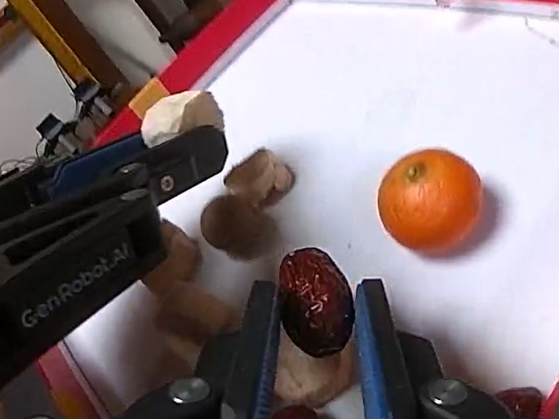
Suppose a fan blew on the orange near (429, 195) from the side that faces the centre of the picture. Which way would it get pushed, right or left?
right
The orange near (429, 195) would fall on which page of a book spread, right or left, if the image is printed as-is?
right
